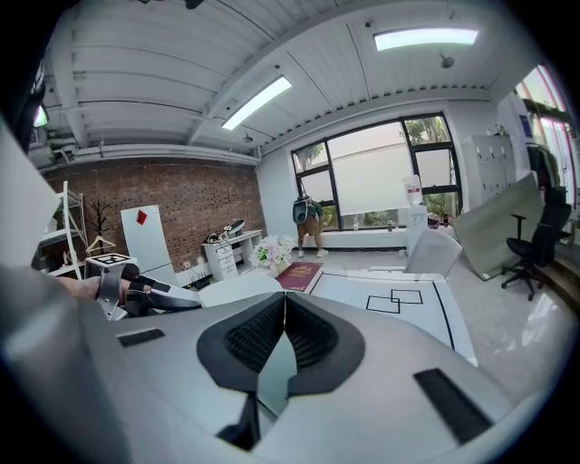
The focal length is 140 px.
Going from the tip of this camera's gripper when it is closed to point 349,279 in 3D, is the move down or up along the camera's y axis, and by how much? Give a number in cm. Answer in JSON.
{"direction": "down", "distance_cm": 15.8}

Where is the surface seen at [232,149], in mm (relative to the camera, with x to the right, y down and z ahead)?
(-1459, -2059, 3155)

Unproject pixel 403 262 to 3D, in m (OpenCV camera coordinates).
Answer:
(1.909, 0.580, 1.813)

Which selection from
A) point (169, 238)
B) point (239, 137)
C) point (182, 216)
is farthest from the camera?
point (239, 137)

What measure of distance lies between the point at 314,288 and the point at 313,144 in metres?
3.380

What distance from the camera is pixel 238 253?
3.069m

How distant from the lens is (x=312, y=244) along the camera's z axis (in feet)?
10.759

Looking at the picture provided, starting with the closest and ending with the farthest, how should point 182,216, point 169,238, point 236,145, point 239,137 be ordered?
point 169,238
point 182,216
point 239,137
point 236,145

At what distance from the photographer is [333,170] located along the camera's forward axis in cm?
285.8

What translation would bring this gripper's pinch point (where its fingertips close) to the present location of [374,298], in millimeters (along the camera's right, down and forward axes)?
(281, 173, 252)

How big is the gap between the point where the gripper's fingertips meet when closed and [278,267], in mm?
508

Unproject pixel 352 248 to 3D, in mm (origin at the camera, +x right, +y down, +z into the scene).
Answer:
(1361, 457, 2713)

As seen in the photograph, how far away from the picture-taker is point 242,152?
3384 millimetres

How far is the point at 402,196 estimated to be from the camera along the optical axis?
2173 mm

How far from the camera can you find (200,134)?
7.124 feet

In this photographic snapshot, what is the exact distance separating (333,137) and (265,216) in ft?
8.973

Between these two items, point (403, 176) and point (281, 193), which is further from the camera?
point (281, 193)

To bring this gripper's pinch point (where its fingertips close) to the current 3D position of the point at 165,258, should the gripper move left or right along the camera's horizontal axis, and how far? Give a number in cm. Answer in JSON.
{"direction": "left", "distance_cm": 172.4}

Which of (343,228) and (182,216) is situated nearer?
(182,216)

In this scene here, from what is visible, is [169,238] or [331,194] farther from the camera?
[331,194]

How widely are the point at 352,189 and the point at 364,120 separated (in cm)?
145.9

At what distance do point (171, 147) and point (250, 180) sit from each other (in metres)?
2.155

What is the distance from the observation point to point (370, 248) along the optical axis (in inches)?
98.04

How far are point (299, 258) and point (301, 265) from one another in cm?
243.7

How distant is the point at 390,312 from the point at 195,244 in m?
3.028

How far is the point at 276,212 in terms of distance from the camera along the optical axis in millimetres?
3723

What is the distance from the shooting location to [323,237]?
3022 mm
